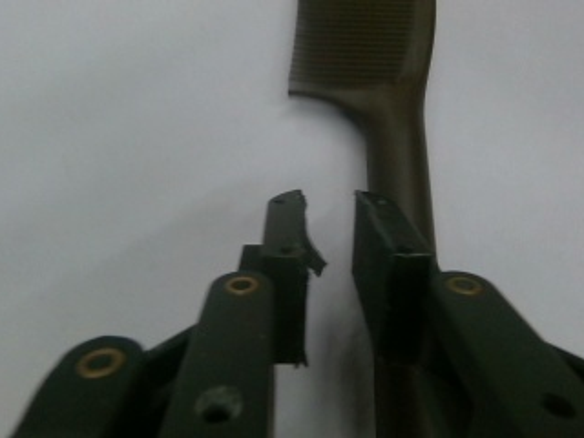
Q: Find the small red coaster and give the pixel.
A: The camera can't see the small red coaster from here.
Q: Point to the comb, then give the depth in m.
A: (395,110), 0.144 metres
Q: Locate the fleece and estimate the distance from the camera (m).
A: The camera can't see the fleece from here.
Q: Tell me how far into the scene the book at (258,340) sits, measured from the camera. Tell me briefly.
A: I can't find the book in this picture.
Q: Estimate how far from the lens the surface at (333,187) is. Tell me briefly.
A: The depth is 0.141 metres.
